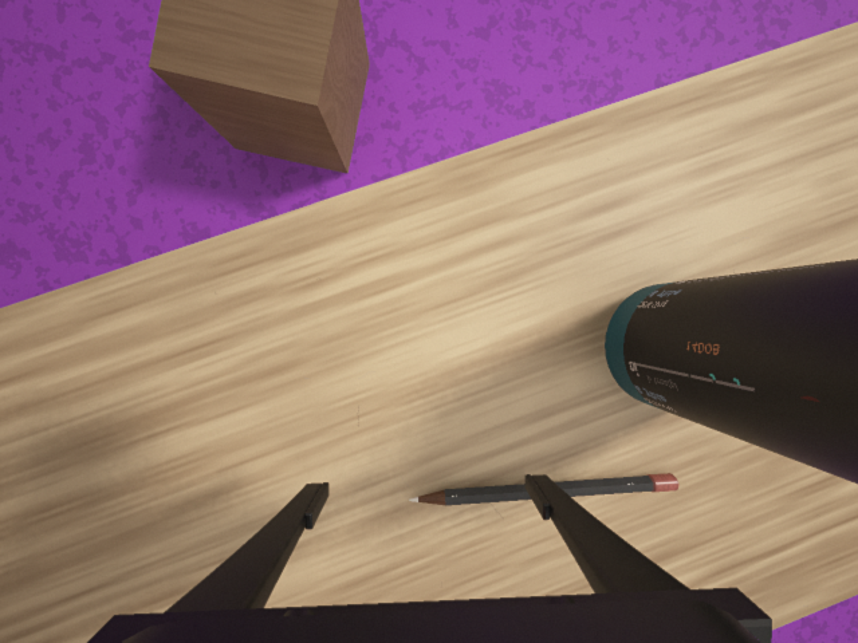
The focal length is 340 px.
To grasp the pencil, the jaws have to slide right.
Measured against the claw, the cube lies left.
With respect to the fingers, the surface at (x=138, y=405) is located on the left.
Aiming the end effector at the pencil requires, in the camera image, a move down.
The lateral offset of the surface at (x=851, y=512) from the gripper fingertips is 223 millimeters to the right.
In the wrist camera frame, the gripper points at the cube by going up.
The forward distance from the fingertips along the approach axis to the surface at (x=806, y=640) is 73 millimeters.
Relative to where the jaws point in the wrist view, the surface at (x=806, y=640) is 124 millimeters down.
